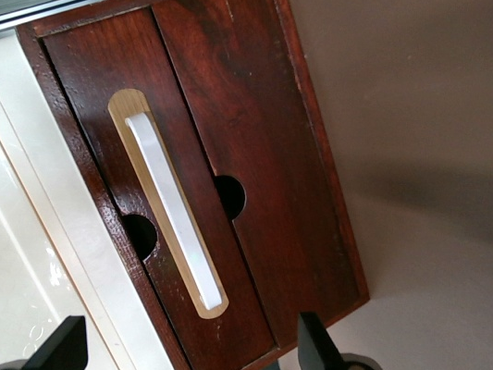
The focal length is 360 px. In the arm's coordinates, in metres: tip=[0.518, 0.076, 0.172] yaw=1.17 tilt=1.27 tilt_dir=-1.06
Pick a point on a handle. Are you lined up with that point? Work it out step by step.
Handle: pixel (130, 112)
Where the gripper would land, going straight down: (469, 156)
Offset right in the image ≈ -0.156 m
Offset up in the image ≈ -0.034 m (measured parallel to the ground, though from here the point appears above the landing spot)
Image right, in the arm's axes = (cos(yaw), sin(yaw)) = (cos(1.17), sin(1.17)) = (0.390, 0.921)
Image up, in the arm's axes = (-sin(yaw), cos(yaw)) = (-0.921, 0.390)
Move = offset right * image right + offset up * image up = -0.156 * (0.390, 0.921) + (-0.034) * (-0.921, 0.390) = (-0.030, -0.157) m
New position = tip + move = (0.518, 0.076) + (-0.030, -0.157) = (0.488, -0.081) m
Distance to move = sqrt((-0.030)^2 + (-0.157)^2) = 0.160 m
Lined up (within 0.02 m)? 0.160 >= 0.02, so no
